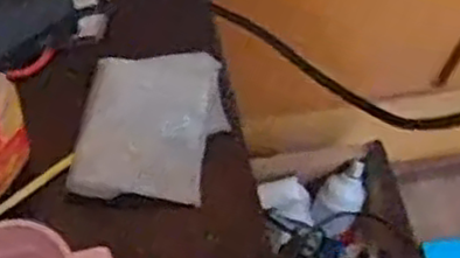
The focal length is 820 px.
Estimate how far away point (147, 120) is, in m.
0.685
